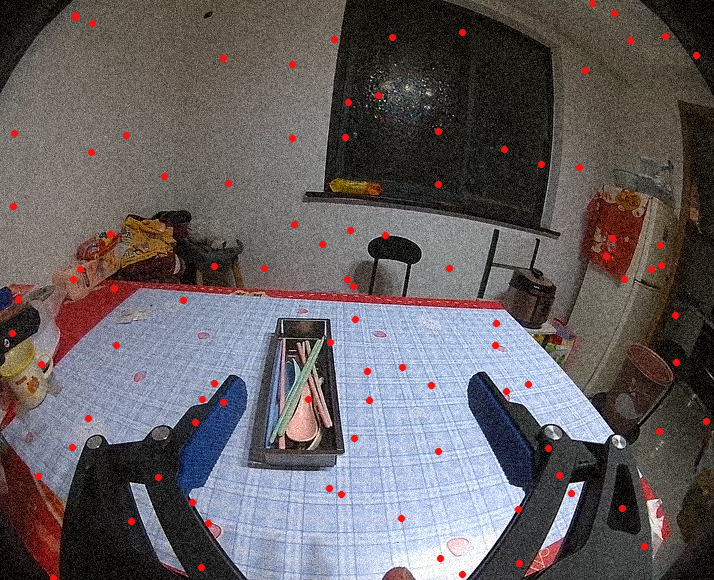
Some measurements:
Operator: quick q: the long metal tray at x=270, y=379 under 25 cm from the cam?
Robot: No.
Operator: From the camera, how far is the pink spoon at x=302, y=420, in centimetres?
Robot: 31.6 cm.
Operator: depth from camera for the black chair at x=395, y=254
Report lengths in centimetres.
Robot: 123.5 cm.
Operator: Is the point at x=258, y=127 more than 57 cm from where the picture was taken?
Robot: Yes.
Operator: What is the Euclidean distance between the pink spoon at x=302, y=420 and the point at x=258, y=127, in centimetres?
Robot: 133.5 cm.
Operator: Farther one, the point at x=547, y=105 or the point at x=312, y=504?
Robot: The point at x=547, y=105.
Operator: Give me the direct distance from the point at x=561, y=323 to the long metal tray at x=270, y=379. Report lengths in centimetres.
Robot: 210.9 cm.
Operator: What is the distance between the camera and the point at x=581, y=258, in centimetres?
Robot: 150.7 cm.
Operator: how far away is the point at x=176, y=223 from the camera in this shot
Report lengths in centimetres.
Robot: 104.1 cm.
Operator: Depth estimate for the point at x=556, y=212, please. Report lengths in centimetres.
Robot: 137.2 cm.
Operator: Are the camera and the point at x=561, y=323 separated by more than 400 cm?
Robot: No.
